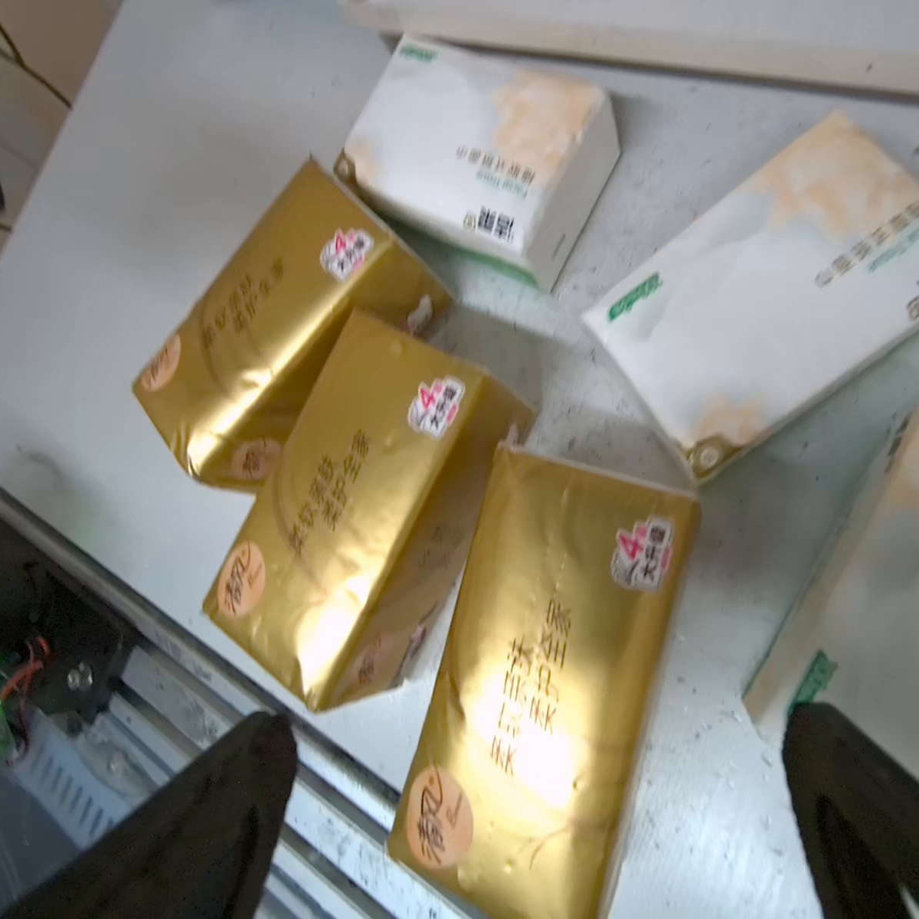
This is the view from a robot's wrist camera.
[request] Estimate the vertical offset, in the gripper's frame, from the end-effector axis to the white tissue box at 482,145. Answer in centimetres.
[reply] In the gripper's own frame, the vertical correction needed to align with the white tissue box at 482,145 is 10.1 centimeters up.
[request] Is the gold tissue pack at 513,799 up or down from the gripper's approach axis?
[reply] For pointing at the gold tissue pack at 513,799, the required vertical shift in the gripper's own frame is down.
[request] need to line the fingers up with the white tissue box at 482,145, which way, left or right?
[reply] From what I can see, left.
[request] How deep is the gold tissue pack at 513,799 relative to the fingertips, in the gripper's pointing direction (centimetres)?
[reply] The gold tissue pack at 513,799 is 5.0 centimeters ahead.
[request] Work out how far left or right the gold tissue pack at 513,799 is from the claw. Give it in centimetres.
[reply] 0.6 centimeters to the left to line up with the gold tissue pack at 513,799.
